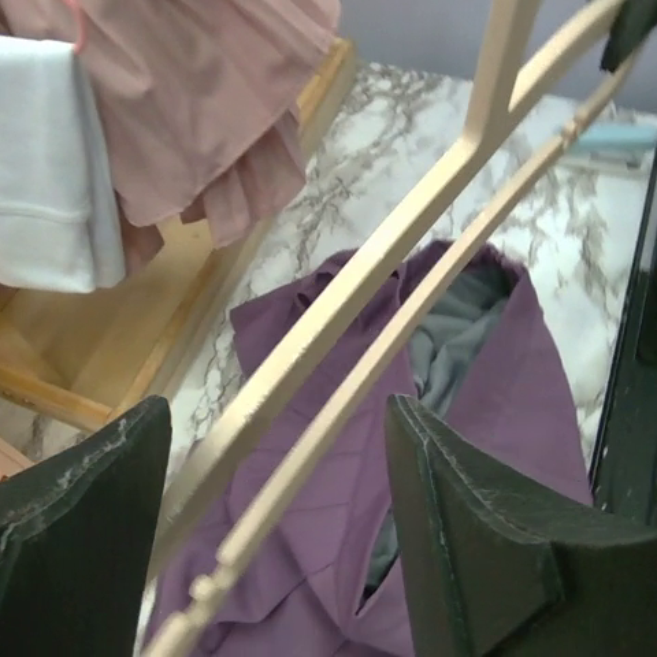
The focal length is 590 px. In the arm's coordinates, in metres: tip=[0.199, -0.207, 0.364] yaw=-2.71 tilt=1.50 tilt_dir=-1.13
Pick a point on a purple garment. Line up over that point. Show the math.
Purple garment: at (293, 615)
Spot straight below the gripper: (336, 604)
Offset right in the picture ≈ -0.034 m
Offset up in the picture ≈ 0.011 m
Picture right, in the arm's axes = (cos(yaw), sin(yaw)) = (cos(-2.71), sin(-2.71)) = (-0.908, -0.418)
Picture up, in the arm's axes = (-sin(yaw), cos(yaw)) = (0.418, -0.908)
Move = offset right × picture right + offset up × picture up = -0.034 × (-0.908, -0.418) + 0.011 × (0.418, -0.908) = (0.035, 0.004) m
New position = tip + move = (0.199, -0.207) + (0.035, 0.004) = (0.234, -0.203) m
Distance to move = √(0.035² + 0.004²) = 0.035 m
Lined up before moving (within 0.02 m)? 0.035 ≥ 0.02, so no
